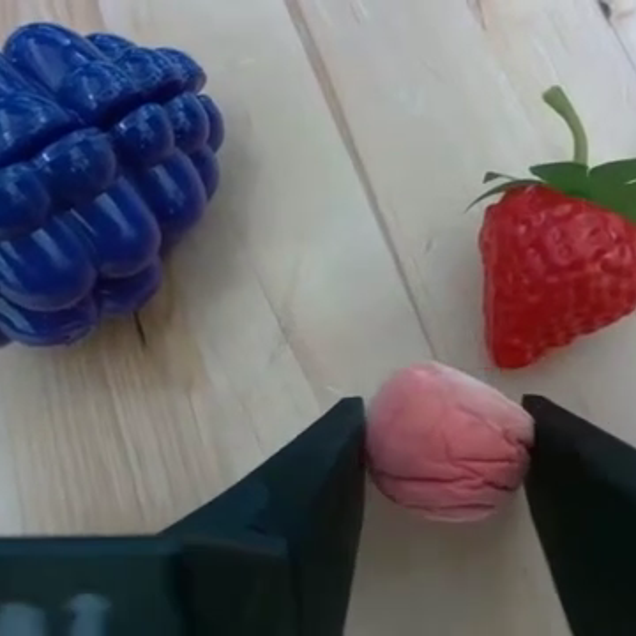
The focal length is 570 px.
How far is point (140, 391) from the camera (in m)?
0.112
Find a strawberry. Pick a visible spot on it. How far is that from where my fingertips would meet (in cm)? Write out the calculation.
Where the fingertips would meet: at (439, 424), depth ≈ 11.0 cm
Strawberry: at (576, 230), depth ≈ 9.5 cm
Forward = object depth - fingertip depth = 9.5 - 11.0 = -1.5 cm
Right of the fingertips ≈ 2.2 cm
Down from the fingertips ≈ -3.5 cm
Total distance = √(forward² + right² + down²) = √((-1.5)² + 2.2² + (-3.5)²) = 4.4 cm
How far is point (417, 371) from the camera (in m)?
0.096
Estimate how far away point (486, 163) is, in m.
0.131
